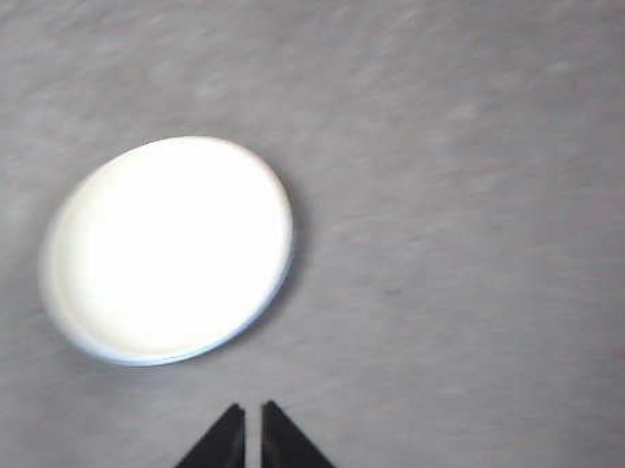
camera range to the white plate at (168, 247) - 52.7 cm
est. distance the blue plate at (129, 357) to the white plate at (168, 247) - 10.5 cm
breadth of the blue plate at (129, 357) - 23.1 cm
